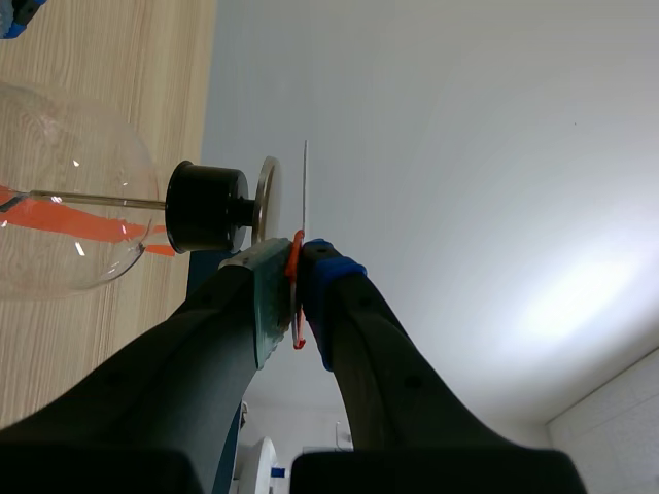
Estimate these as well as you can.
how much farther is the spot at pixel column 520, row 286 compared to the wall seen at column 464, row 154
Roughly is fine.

16 in

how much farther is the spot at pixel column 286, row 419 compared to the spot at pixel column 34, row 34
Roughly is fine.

94 in

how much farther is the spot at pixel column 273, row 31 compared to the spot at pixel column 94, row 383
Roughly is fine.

34 in

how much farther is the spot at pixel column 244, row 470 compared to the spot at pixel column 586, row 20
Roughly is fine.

50 in

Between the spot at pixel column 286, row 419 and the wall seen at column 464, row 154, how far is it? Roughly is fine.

84 in

